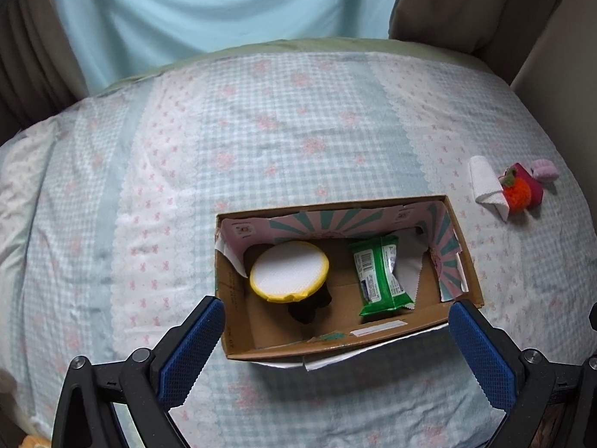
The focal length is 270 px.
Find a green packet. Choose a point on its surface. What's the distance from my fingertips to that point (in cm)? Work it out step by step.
Where the fingertips would meet: at (337, 297), depth ≈ 13.1 cm
Green packet: at (375, 256), depth ≈ 37.1 cm
Ahead = object depth - fingertip depth = 37.1 - 13.1 = 24.0 cm
Right of the fingertips ≈ 5.2 cm
Down from the fingertips ≈ 0.5 cm
Straight-line distance = √(ahead² + right² + down²) = √(24.0² + 5.2² + 0.5²) = 24.6 cm
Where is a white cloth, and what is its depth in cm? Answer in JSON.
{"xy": [487, 190], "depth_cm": 48.3}
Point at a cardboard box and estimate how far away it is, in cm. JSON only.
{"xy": [260, 328], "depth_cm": 33.5}
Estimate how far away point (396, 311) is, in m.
0.358
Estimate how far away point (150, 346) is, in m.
0.307
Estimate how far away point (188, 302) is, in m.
0.345
